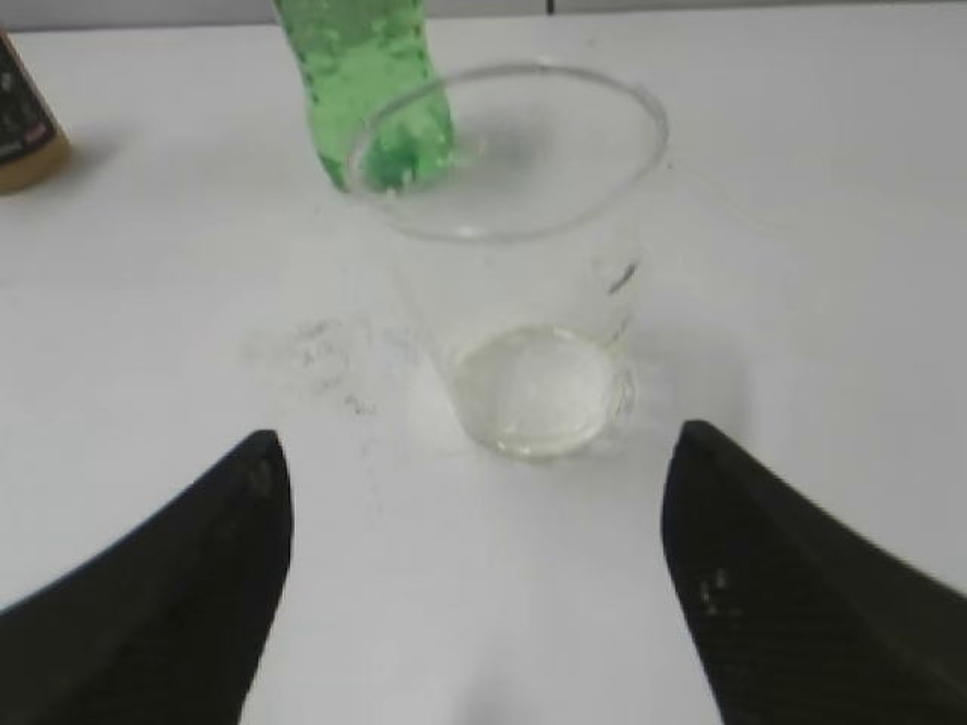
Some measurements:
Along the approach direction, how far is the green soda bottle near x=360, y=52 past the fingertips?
In the pointing direction, the distance still to close between the jaws and the green soda bottle near x=360, y=52 is 19.4 centimeters.

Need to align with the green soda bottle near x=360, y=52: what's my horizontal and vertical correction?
The horizontal and vertical correction to target the green soda bottle near x=360, y=52 is 4.0 centimeters to the left and 5.5 centimeters up.

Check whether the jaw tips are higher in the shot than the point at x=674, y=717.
Yes.

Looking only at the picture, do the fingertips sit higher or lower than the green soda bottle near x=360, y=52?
The fingertips are lower in the picture.

